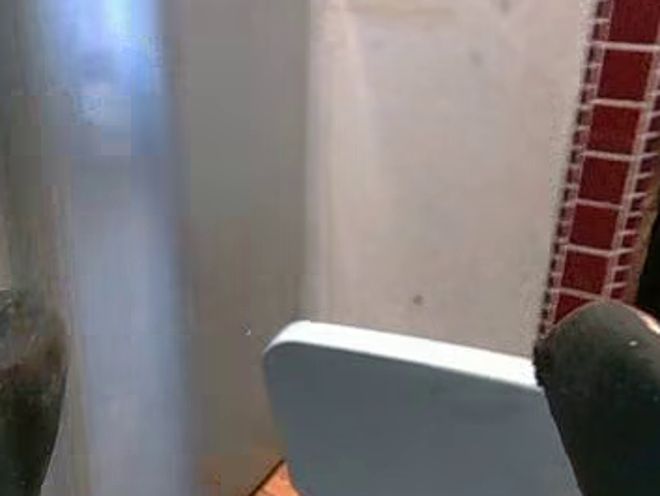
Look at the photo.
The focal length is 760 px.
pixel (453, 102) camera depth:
88.9 cm
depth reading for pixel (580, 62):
81.9 cm
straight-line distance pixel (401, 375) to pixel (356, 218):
49.6 cm
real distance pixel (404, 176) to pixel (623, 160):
24.1 cm
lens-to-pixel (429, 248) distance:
95.4 cm
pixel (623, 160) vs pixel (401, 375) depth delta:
32.4 cm
